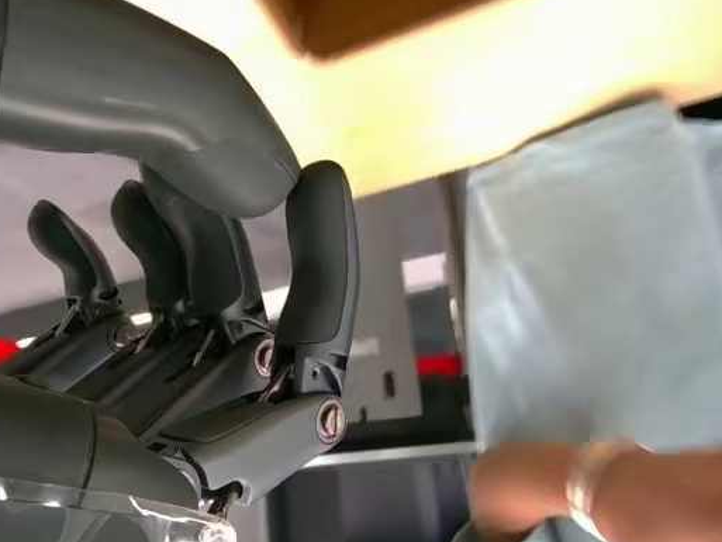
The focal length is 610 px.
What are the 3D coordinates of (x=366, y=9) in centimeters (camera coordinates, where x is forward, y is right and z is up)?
(21.3, 0.1, 9.0)

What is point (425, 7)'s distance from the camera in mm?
205

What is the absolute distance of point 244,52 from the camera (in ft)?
1.38

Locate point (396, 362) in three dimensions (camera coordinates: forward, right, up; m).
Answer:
(1.102, 0.060, -0.165)

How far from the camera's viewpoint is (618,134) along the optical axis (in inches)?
22.27

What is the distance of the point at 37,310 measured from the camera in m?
3.10

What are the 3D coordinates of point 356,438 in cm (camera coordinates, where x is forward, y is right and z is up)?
(104.5, -1.0, -28.9)

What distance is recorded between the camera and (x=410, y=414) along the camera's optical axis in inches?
41.66

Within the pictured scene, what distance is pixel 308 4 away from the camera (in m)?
0.22

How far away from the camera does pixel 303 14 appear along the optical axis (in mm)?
221

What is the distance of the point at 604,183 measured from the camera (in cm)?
56.4

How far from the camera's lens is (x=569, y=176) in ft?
1.90
